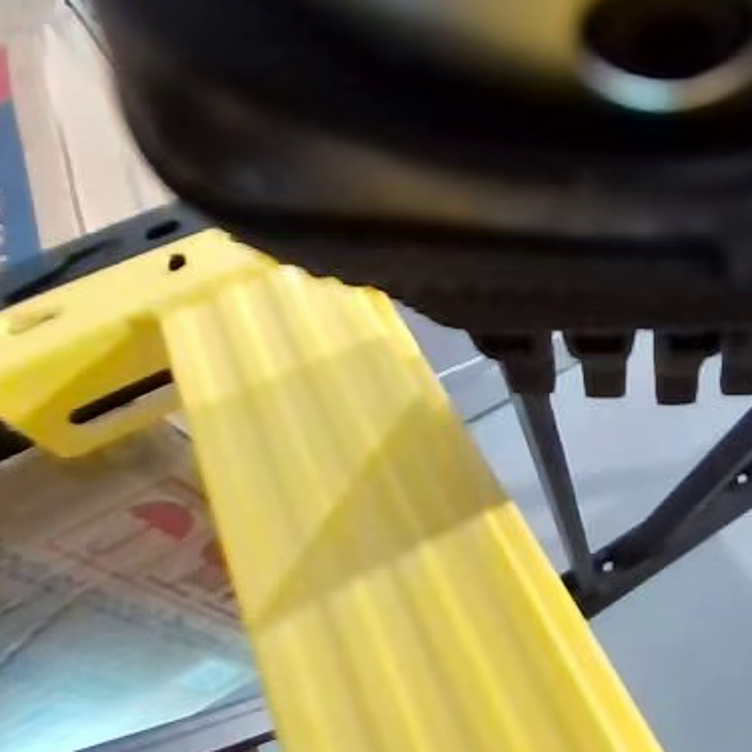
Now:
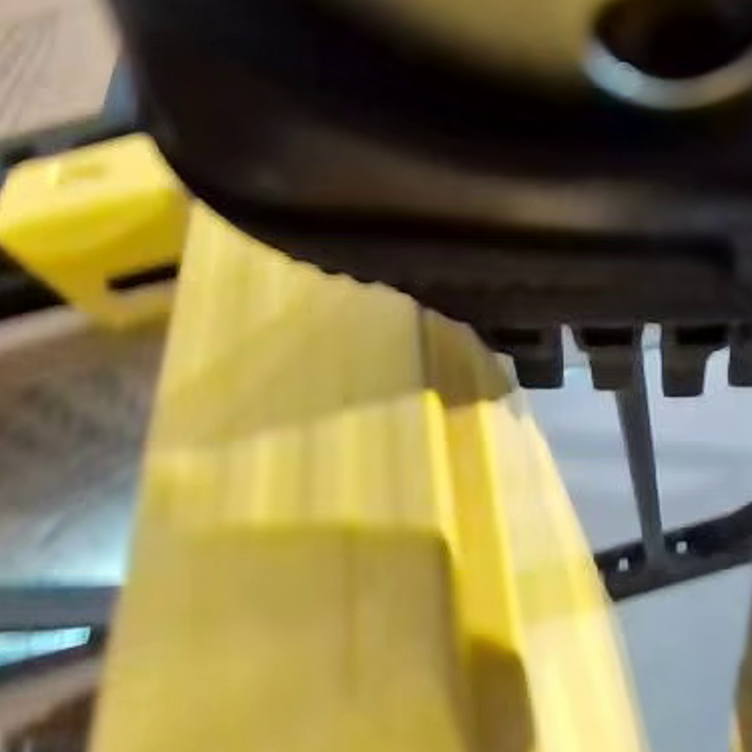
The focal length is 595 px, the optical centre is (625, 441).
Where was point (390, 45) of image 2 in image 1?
on the gripper
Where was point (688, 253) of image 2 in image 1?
on the gripper
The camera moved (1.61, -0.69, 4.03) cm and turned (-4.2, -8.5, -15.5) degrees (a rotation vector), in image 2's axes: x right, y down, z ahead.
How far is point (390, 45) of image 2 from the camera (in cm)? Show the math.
Match in image 1: it moves with the camera, so can't triangulate
Depth by eye ≈ 4.2 cm
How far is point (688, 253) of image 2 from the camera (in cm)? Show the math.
Match in image 1: it moves with the camera, so can't triangulate
Depth by eye ≈ 5.3 cm
